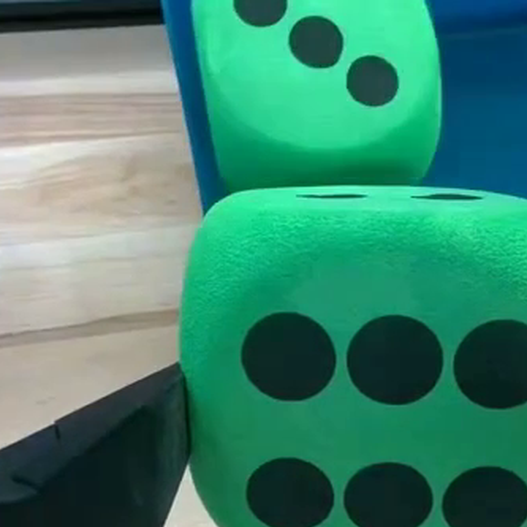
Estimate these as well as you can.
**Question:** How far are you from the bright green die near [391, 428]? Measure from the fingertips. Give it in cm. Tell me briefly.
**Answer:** The distance from the fingertips to the bright green die near [391, 428] is 1.8 centimetres.

